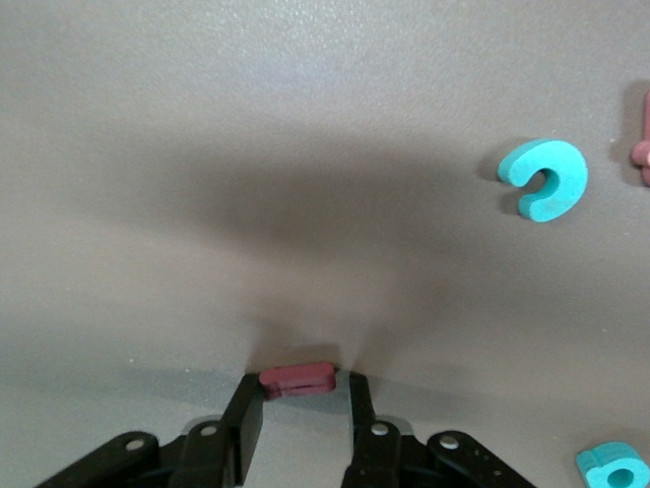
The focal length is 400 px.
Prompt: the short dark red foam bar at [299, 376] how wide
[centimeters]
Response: 1.1cm

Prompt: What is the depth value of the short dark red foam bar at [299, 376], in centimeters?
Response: 14.4cm

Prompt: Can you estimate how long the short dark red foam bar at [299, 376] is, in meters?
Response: 0.028m

